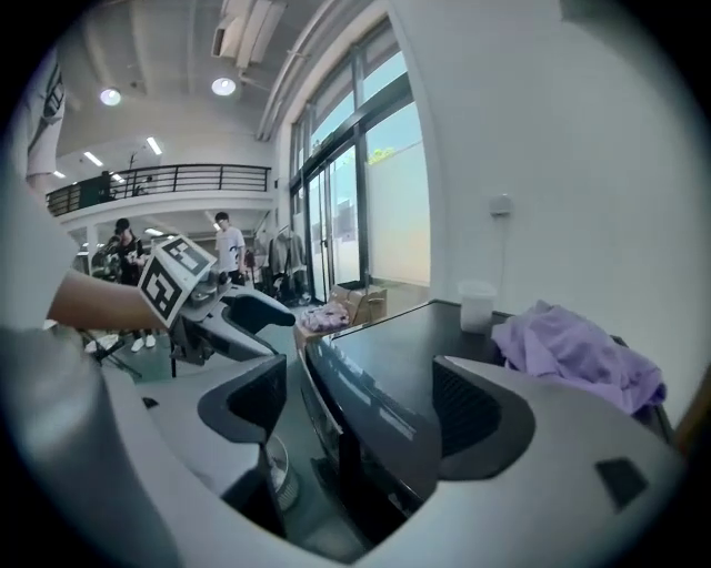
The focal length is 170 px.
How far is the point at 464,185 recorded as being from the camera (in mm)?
718

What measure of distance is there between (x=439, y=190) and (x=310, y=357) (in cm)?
100.9

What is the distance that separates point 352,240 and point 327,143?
1.646m

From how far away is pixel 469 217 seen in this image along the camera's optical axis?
73.6cm

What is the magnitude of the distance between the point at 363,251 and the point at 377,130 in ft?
4.715

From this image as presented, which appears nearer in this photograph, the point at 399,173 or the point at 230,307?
the point at 230,307

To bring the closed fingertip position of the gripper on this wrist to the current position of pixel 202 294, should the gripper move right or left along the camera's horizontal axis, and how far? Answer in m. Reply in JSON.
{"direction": "left", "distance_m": 0.174}

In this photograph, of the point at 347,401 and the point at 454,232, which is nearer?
the point at 347,401

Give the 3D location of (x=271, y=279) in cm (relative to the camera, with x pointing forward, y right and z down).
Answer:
(318.3, -177.9, -2.0)

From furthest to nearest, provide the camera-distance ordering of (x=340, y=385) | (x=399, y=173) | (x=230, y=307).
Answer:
(x=399, y=173), (x=340, y=385), (x=230, y=307)

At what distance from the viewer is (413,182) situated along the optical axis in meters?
1.312

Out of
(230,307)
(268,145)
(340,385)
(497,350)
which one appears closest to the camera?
(230,307)

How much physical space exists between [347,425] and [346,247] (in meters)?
2.193

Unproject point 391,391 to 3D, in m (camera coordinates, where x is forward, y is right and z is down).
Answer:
(0.198, 0.043, 0.149)

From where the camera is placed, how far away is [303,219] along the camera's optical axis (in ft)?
10.427

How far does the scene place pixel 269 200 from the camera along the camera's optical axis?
4.207m

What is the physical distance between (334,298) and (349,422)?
1441 mm

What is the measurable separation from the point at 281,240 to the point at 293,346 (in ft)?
6.801

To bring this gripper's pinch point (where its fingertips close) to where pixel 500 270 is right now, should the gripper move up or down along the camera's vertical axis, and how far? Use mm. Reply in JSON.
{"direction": "up", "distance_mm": 100}

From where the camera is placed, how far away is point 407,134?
4.169 ft

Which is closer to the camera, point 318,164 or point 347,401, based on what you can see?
point 347,401

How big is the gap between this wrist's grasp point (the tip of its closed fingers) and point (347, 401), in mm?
127

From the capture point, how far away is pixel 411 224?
140.1 centimetres

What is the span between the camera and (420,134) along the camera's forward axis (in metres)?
1.167

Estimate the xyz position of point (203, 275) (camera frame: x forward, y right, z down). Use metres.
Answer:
(0.161, -0.189, -0.005)

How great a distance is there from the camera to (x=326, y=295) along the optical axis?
2.810 m

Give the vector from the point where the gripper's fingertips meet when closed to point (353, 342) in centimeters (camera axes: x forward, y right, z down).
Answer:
(22.6, -0.4, 7.6)
